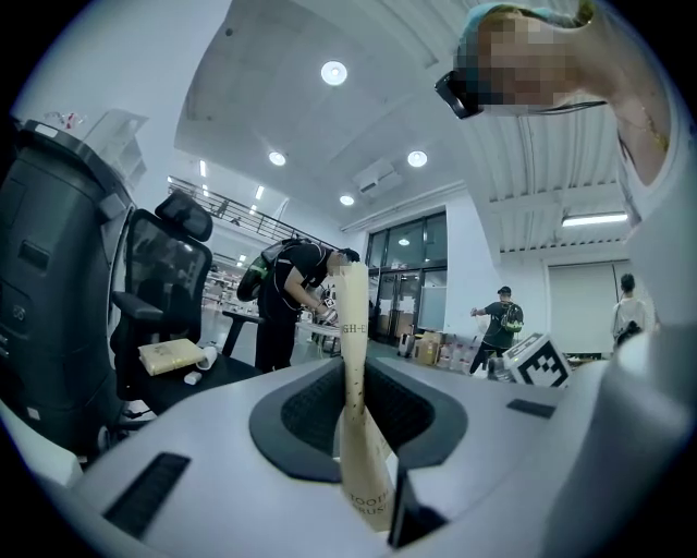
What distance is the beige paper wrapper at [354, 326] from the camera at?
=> The range from the camera to the beige paper wrapper at [354, 326] is 0.3 ft.
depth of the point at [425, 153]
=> The camera is separated from the point at [425, 153] by 11.4 ft.
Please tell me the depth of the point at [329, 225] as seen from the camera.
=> In camera coordinates, the point at [329, 225] has a depth of 22.1 ft.
